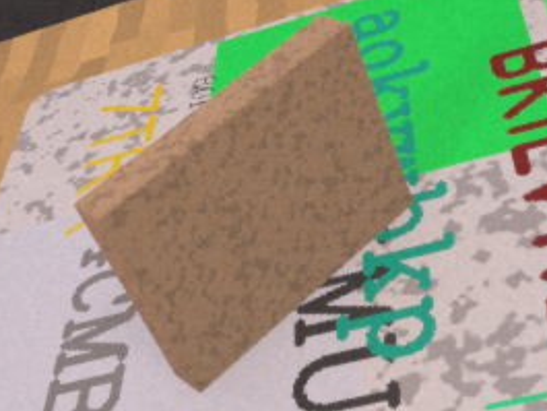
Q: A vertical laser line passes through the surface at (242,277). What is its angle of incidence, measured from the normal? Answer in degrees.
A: 90
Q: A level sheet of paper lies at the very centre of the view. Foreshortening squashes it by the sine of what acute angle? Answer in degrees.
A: 35
